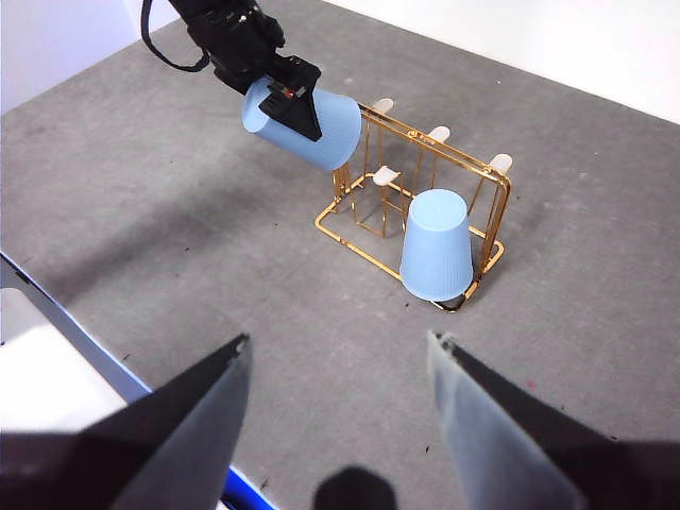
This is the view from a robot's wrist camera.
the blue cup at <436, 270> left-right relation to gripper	Right
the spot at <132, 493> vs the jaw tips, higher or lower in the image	Lower
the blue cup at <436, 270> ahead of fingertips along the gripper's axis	32.8 centimetres
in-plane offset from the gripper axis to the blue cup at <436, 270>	Right 8.9 centimetres, then down 11.8 centimetres
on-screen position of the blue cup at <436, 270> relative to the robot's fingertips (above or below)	Above
